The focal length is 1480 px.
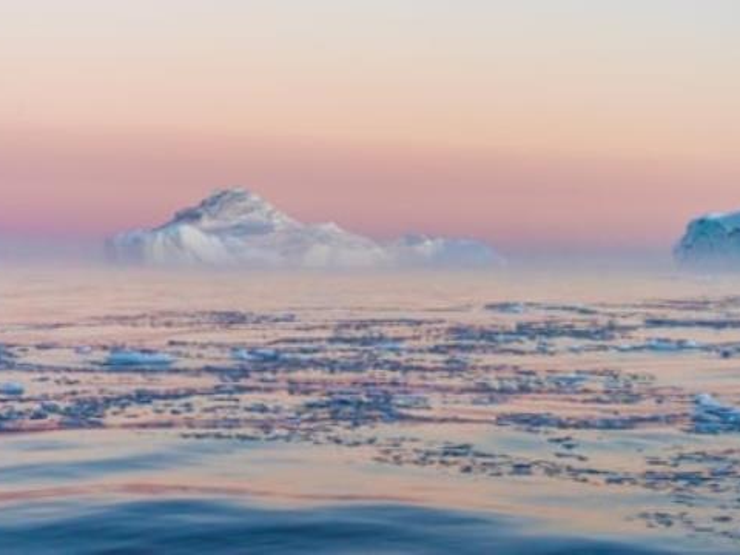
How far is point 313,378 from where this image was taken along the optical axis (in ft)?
81.5

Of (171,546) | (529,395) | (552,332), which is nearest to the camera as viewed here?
(171,546)

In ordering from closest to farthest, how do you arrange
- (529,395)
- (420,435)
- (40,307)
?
1. (420,435)
2. (529,395)
3. (40,307)

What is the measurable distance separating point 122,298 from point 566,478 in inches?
1544

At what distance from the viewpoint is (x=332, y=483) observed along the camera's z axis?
51.3 ft

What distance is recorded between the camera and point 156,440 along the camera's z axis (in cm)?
1835

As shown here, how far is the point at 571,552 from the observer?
12869 millimetres

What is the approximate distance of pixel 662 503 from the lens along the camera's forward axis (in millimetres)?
14647

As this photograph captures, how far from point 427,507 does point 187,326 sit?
2410 cm

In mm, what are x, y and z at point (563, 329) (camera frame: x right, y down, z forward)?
(4927, 1316, 37781)

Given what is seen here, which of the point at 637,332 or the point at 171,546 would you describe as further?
the point at 637,332

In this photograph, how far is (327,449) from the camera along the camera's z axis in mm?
17634

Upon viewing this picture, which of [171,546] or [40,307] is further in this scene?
[40,307]

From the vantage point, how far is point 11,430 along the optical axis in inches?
736

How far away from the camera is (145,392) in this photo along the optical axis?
22.8 metres

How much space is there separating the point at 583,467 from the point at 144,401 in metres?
7.76

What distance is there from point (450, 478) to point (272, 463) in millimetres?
2146

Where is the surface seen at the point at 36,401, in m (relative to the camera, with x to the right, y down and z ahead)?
(-4.85, 1.80, 21.42)

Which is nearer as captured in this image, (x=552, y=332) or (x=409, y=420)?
(x=409, y=420)

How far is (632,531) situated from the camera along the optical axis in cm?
1348

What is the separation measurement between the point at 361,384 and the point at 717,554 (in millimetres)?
11876

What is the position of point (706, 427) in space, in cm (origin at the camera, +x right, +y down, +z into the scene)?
(441, 197, 1946)

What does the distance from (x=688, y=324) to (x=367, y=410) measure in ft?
70.1
